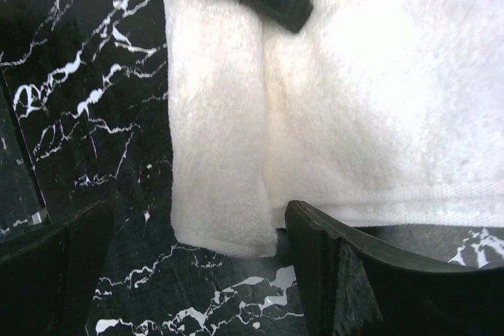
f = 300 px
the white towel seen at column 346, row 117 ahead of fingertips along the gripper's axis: 2.5 cm
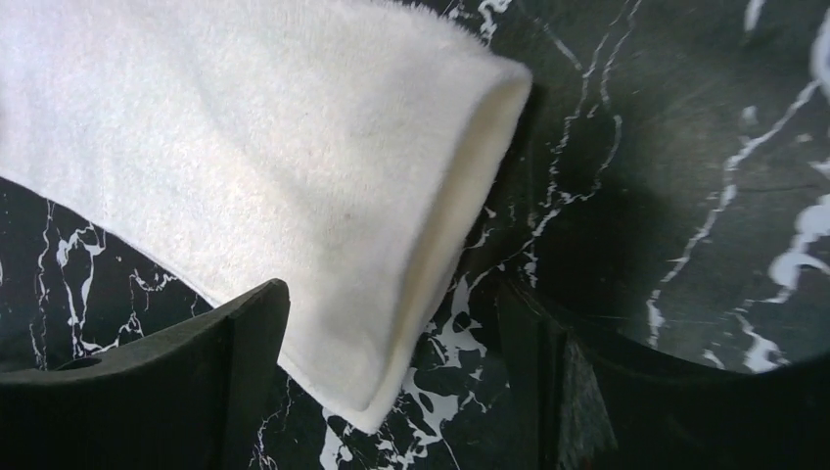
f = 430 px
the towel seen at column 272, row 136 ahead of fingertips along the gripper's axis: 5.3 cm
